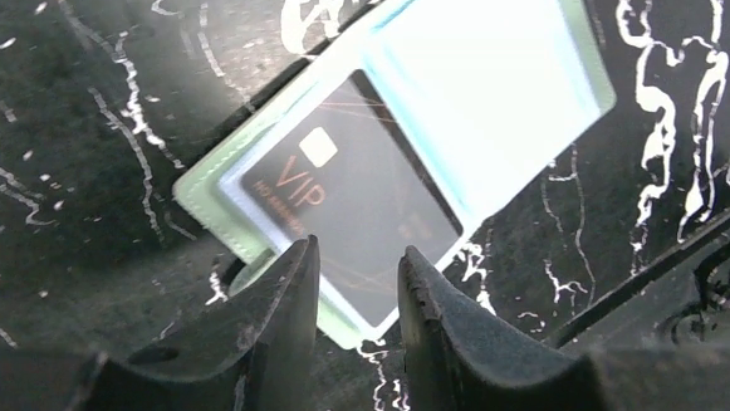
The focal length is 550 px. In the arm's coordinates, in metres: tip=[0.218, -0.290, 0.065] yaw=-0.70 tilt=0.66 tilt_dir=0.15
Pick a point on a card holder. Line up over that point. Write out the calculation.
Card holder: pixel (474, 50)
Where the gripper would land: (303, 198)
Gap right in the image ~ 0.063 m
Gap up in the image ~ 0.044 m
Image right, in the arm's axes = (cos(yaw), sin(yaw)) = (cos(-0.70), sin(-0.70)) = (0.765, -0.644)
Image up, in the arm's axes = (-sin(yaw), cos(yaw)) = (0.644, 0.765)
Move = gap right * image right + gap up * image up = 0.063 * (0.765, -0.644) + 0.044 * (0.644, 0.765) = (0.077, -0.007) m
Target = tip + move = (0.218, -0.290) + (0.077, -0.007) = (0.295, -0.297) m
Distance to move = sqrt(0.077**2 + (-0.007)**2) = 0.077 m
Lined up before the move (within 0.02 m)? 0.077 >= 0.02, so no
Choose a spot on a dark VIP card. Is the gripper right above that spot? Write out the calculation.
Dark VIP card: pixel (341, 186)
Where the gripper would land: (303, 198)
Gap right in the image ~ 0.013 m
Gap up in the image ~ 0.002 m
Image right, in the arm's axes = (cos(yaw), sin(yaw)) = (cos(-0.70), sin(-0.70)) = (0.765, -0.644)
Image up, in the arm's axes = (-sin(yaw), cos(yaw)) = (0.644, 0.765)
Move = gap right * image right + gap up * image up = 0.013 * (0.765, -0.644) + 0.002 * (0.644, 0.765) = (0.011, -0.007) m
Target = tip + move = (0.218, -0.290) + (0.011, -0.007) = (0.229, -0.297) m
Distance to move = sqrt(0.011**2 + (-0.007)**2) = 0.013 m
Lined up (within 0.02 m)? 0.013 < 0.02, so yes
